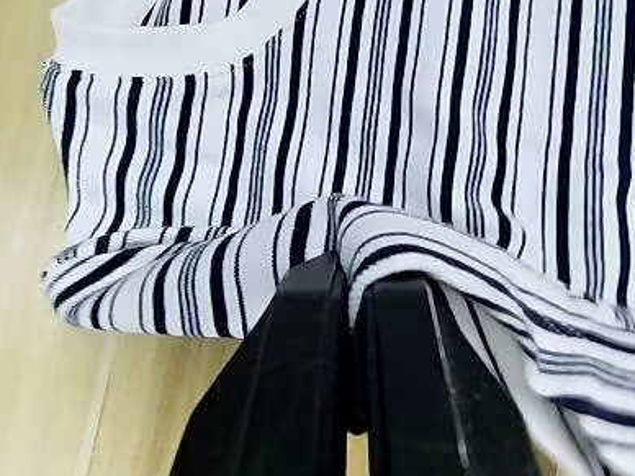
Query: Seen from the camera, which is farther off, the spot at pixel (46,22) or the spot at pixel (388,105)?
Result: the spot at pixel (46,22)
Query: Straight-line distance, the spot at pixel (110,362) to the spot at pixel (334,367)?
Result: approximately 12 centimetres
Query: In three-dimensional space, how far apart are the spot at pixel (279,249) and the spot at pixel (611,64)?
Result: approximately 11 centimetres
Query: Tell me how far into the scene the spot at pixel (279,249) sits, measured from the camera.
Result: approximately 14 centimetres
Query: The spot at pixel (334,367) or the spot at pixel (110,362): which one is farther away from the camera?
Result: the spot at pixel (110,362)
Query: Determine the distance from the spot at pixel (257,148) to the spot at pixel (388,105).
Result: approximately 4 centimetres
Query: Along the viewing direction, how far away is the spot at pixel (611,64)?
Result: approximately 14 centimetres
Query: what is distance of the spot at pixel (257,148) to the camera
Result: approximately 16 centimetres
